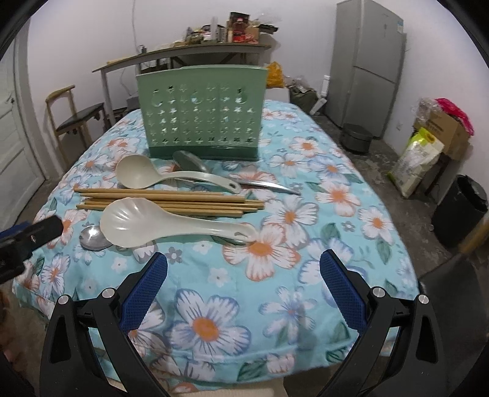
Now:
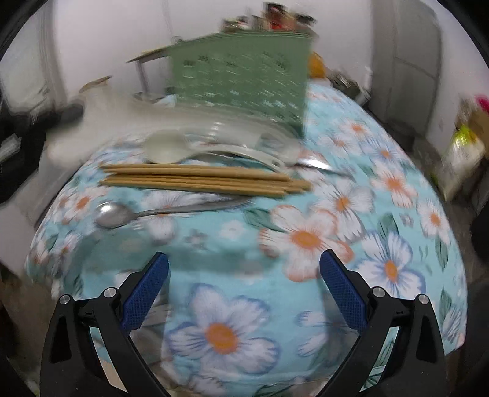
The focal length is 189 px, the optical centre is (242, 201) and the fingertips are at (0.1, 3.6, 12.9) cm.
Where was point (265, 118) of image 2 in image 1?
[224, 143]
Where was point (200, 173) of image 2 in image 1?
[169, 197]
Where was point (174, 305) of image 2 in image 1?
[164, 309]
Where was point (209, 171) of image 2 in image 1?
[177, 196]
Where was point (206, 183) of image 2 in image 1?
[175, 207]
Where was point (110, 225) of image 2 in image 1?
[97, 248]
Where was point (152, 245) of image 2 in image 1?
[136, 263]
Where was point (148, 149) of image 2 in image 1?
[119, 173]
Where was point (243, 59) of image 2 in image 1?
[205, 91]
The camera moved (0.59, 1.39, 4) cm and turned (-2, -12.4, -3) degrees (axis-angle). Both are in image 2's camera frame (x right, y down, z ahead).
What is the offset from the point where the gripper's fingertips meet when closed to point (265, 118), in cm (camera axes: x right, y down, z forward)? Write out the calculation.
In image 1: (224, 143)
Lens distortion: too large to triangulate
Depth ≈ 23.4 cm
Right of the camera ≈ 3.2 cm
Down from the camera ≈ -11.1 cm
Offset = (right, down, depth) - fingertips = (3.2, -11.1, 23.4) - (0.1, 3.6, 12.9) = (3.1, -14.7, 10.5) cm
Is that point where the fingertips would close? no
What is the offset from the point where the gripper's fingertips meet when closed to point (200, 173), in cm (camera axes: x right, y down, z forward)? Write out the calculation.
In image 1: (169, 197)
Lens distortion: too large to triangulate
Depth ≈ 19.2 cm
Right of the camera ≈ -4.3 cm
Down from the camera ≈ -3.0 cm
Offset = (right, down, depth) - fingertips = (-4.3, -3.0, 19.2) - (0.1, 3.6, 12.9) = (-4.4, -6.6, 6.3) cm
Is that point where the fingertips would close? no
